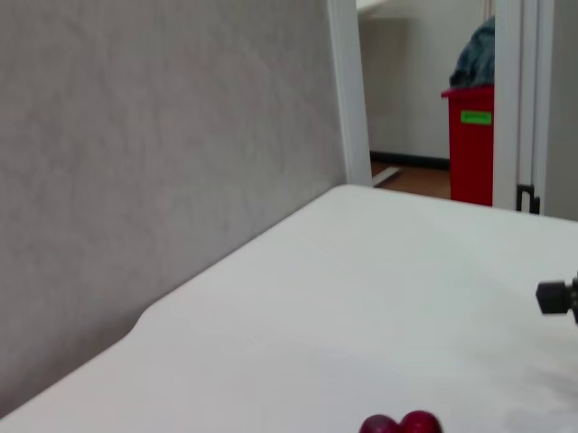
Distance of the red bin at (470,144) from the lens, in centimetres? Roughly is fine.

approx. 153 centimetres

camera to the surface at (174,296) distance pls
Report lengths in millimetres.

approx. 684 millimetres

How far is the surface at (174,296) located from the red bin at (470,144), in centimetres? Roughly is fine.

approx. 111 centimetres

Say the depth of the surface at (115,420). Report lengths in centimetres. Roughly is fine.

approx. 50 centimetres

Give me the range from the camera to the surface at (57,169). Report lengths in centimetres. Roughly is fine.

approx. 57 centimetres

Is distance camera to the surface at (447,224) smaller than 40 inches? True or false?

true

